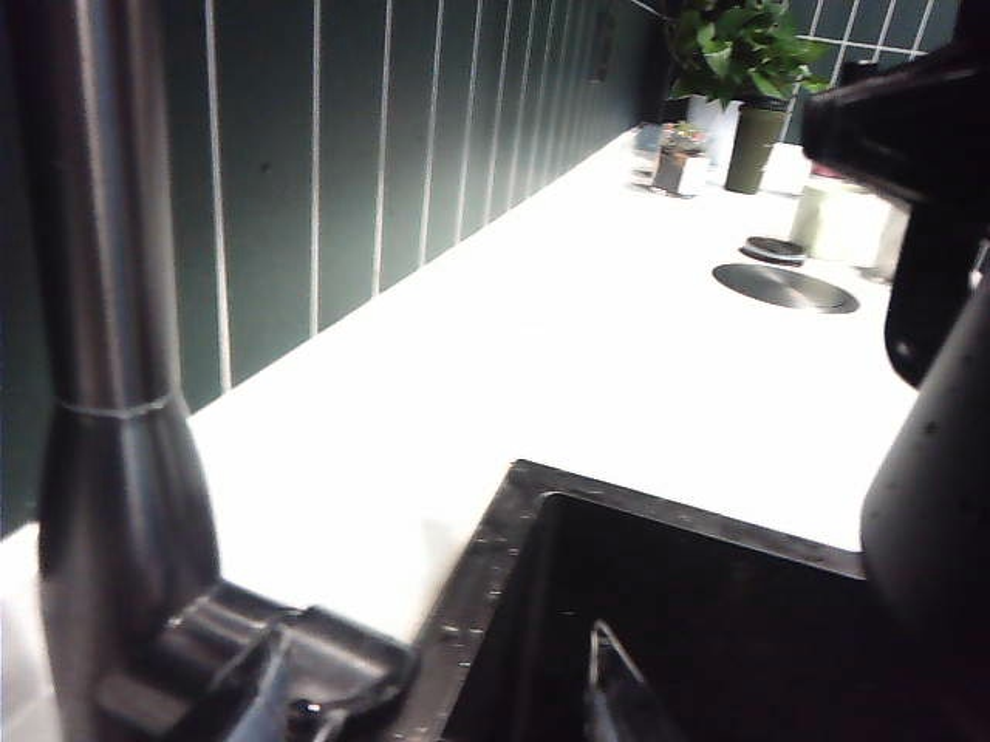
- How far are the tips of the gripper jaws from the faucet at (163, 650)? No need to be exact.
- 4 inches
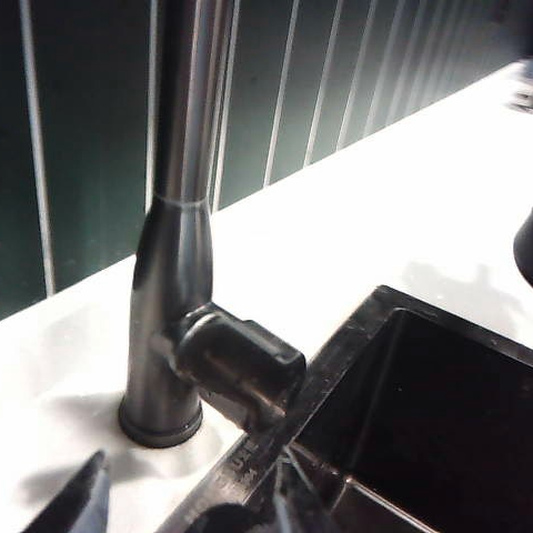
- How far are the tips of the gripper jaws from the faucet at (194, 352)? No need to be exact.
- 5 inches
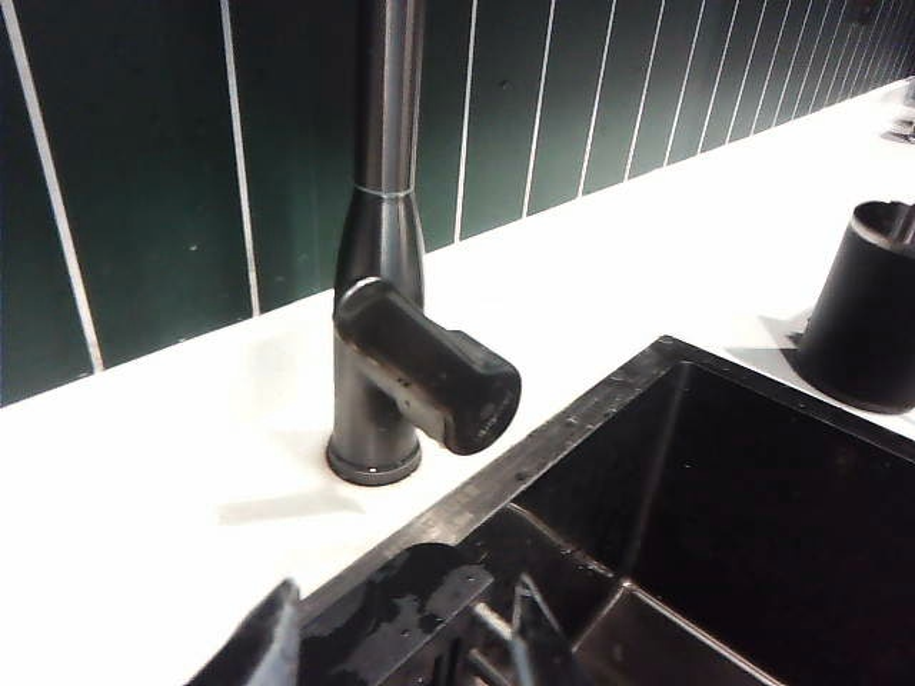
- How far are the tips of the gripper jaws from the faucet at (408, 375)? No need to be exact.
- 5 inches
